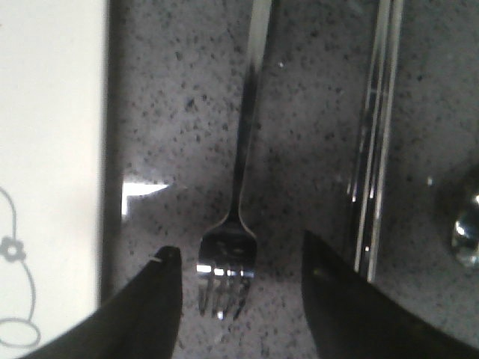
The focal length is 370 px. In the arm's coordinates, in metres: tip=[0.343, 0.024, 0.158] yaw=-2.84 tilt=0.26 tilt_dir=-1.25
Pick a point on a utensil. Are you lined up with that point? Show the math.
Utensil: pixel (367, 187)
Going straight down, the gripper lands at: (245, 234)
Error right in the picture ≈ 0.053 m
Error up in the picture ≈ 0.019 m
Picture right, in the arm's axes = (cos(yaw), sin(yaw)) = (cos(-2.84), sin(-2.84)) = (-0.955, -0.297)
Picture up, in the arm's axes = (-sin(yaw), cos(yaw)) = (0.297, -0.955)
Move = error right × picture right + error up × picture up = 0.053 × (-0.955, -0.297) + 0.019 × (0.297, -0.955) = (-0.045, -0.034) m
New position = tip + move = (0.343, 0.024) + (-0.045, -0.034) = (0.298, -0.010) m
Length of the move = √((-0.045)² + (-0.034)²) = 0.056 m
Lined up (within 0.02 m)? 0.056 ≥ 0.02, so no
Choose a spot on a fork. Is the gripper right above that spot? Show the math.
Fork: pixel (227, 256)
Going straight down, the gripper lands at: (245, 234)
Error right in the picture ≈ -0.008 m
Error up in the picture ≈ -0.009 m
Picture right, in the arm's axes = (cos(yaw), sin(yaw)) = (cos(-2.84), sin(-2.84)) = (-0.955, -0.297)
Picture up, in the arm's axes = (-sin(yaw), cos(yaw)) = (0.297, -0.955)
Move = error right × picture right + error up × picture up = -0.008 × (-0.955, -0.297) + (-0.009) × (0.297, -0.955) = (0.005, 0.011) m
New position = tip + move = (0.343, 0.024) + (0.005, 0.011) = (0.348, 0.035) m
Length of the move = √(0.005² + 0.011²) = 0.012 m
Lined up (within 0.02 m)? 0.012 < 0.02, so yes
